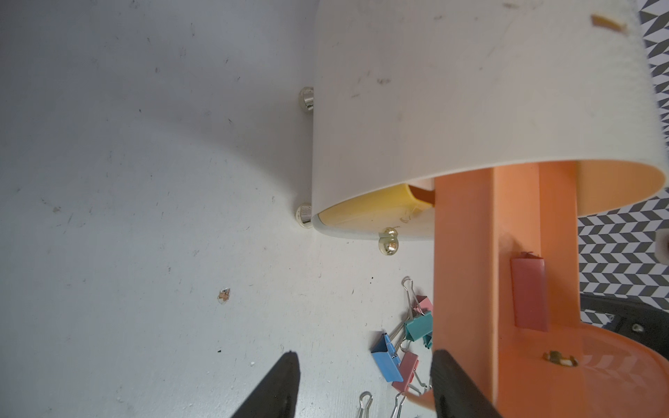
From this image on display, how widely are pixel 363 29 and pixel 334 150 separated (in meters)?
0.07

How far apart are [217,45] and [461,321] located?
29.0 centimetres

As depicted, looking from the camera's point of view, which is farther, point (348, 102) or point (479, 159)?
point (348, 102)

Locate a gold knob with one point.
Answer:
[387, 242]

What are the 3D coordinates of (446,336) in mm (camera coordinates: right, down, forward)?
(43, 49, 109)

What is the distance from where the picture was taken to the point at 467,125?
0.10 meters

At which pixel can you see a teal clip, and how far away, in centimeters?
(418, 326), 35.0 centimeters

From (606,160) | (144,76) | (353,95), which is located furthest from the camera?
(144,76)

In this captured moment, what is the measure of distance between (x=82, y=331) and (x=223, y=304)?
8.4 cm

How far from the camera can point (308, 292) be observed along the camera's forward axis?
26.1cm

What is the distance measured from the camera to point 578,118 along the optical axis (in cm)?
9.0

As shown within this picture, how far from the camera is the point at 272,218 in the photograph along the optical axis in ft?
0.79

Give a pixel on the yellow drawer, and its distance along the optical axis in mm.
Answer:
(373, 213), 138 mm

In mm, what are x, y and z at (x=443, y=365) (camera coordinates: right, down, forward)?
(29, 43, 77)

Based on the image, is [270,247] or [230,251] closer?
[230,251]

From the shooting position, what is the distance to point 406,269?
0.37 metres

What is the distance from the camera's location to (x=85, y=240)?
0.16m

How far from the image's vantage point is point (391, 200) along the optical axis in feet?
0.39

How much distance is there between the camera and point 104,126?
0.555 ft

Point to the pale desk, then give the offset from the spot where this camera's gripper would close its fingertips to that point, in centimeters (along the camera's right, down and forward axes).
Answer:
[145,217], offset (-16.0, -5.5, 8.4)

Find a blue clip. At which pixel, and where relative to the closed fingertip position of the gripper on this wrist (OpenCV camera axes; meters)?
[387, 358], offset (0.043, 0.112, 0.206)

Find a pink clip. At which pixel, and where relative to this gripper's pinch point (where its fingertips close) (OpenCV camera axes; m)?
(407, 369), offset (0.078, 0.149, 0.245)

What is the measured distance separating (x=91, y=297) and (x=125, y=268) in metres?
0.02
